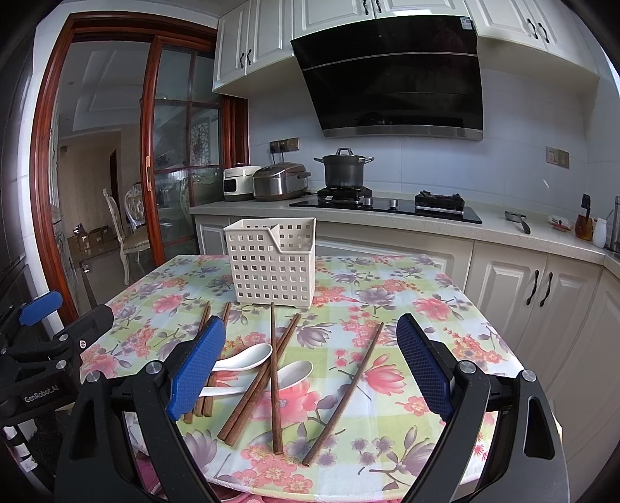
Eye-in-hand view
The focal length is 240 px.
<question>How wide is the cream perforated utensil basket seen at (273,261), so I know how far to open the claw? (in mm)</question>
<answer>150 mm</answer>
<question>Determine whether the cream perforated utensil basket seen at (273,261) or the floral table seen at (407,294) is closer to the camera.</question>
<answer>the cream perforated utensil basket</answer>
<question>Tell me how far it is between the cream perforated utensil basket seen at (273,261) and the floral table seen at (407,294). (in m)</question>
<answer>0.272 m</answer>
